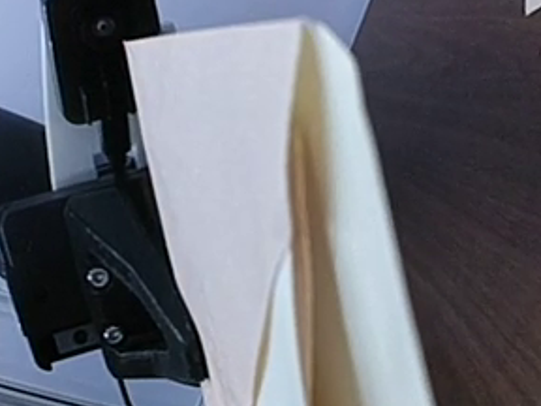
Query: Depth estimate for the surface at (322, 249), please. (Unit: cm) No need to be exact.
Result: ~8 cm.
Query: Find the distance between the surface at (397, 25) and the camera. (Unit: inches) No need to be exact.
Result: ~23 in.
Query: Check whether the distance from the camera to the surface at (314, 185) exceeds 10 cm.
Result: No.
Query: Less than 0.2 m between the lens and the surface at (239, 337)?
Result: Yes.
